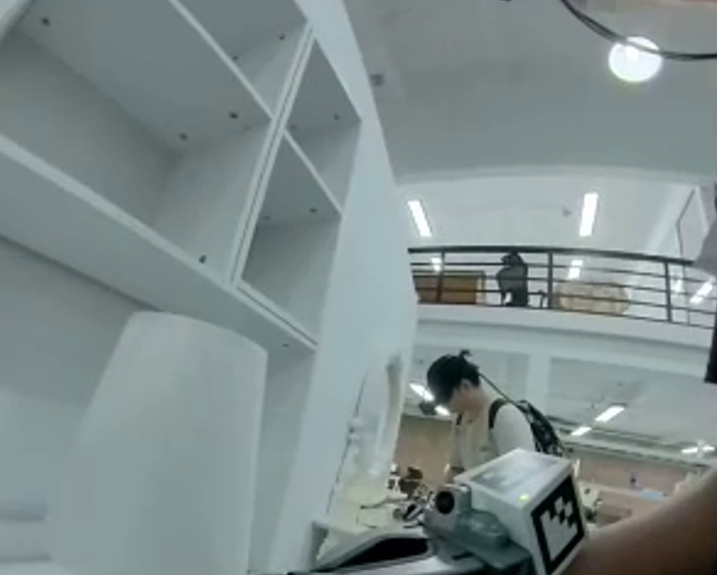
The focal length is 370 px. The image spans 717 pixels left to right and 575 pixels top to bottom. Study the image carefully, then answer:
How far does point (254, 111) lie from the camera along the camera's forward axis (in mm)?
638

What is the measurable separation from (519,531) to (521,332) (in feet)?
14.477

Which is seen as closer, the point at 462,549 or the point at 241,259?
the point at 462,549

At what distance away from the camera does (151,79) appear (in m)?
0.569

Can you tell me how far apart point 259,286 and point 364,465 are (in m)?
1.319

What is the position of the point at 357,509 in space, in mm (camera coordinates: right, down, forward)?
(24, 981, 1459)

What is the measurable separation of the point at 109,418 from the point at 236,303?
38.2 cm

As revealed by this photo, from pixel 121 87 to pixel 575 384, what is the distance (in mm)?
4837

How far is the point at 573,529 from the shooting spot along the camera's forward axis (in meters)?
0.200

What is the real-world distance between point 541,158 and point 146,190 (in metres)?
4.586

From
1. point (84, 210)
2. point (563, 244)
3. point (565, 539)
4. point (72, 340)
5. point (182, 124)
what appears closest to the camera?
point (565, 539)

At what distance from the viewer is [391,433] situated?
2.325 meters

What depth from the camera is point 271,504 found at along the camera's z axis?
68.1 centimetres

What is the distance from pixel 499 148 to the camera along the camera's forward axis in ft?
14.536

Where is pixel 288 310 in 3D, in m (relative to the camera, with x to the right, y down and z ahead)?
(-0.157, 0.049, 0.837)

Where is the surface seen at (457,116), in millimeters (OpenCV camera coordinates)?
(1191, -2049, 4547)

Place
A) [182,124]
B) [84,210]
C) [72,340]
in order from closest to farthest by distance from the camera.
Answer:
[84,210] < [72,340] < [182,124]

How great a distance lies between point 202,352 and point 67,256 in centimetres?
43.0

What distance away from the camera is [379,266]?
1.887 meters

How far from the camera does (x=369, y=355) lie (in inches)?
71.89

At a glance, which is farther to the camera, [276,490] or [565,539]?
[276,490]

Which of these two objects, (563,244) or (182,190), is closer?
(182,190)

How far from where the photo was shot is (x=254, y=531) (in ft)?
2.175
